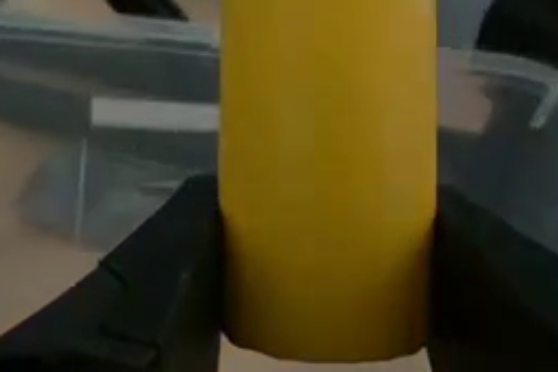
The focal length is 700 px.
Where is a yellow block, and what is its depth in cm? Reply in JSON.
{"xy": [334, 112], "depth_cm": 8.1}
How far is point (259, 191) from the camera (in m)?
0.083
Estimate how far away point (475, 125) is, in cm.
29.0
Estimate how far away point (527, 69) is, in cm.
27.1
